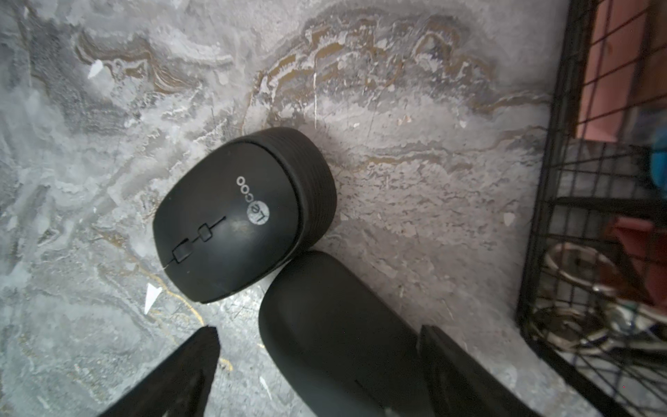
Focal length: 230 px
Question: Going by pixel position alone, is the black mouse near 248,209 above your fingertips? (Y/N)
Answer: Y

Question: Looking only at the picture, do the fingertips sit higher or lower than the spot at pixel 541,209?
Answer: lower

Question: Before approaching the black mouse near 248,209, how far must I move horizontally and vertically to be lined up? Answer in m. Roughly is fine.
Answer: left 0.03 m, then up 0.04 m

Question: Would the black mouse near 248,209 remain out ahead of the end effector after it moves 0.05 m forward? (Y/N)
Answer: N

